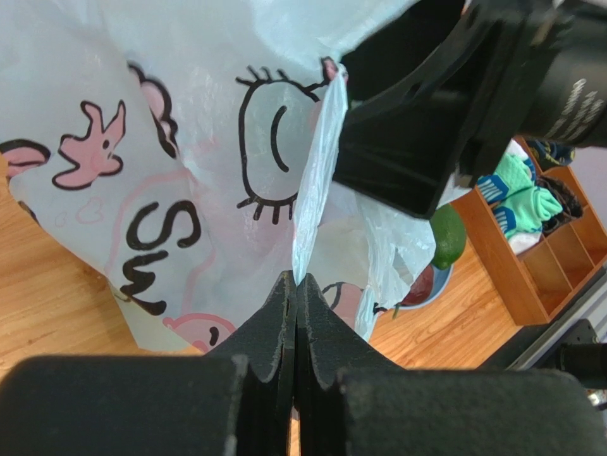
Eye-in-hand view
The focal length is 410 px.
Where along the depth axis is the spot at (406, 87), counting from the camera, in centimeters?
15.9 centimeters
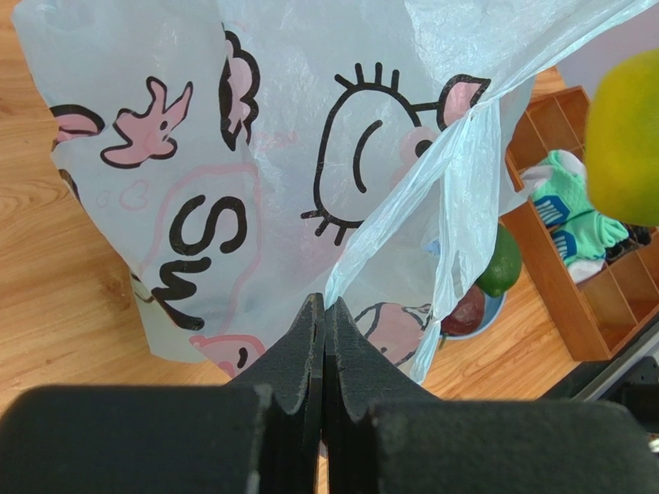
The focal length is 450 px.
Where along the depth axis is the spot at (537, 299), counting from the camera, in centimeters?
58.4 centimeters
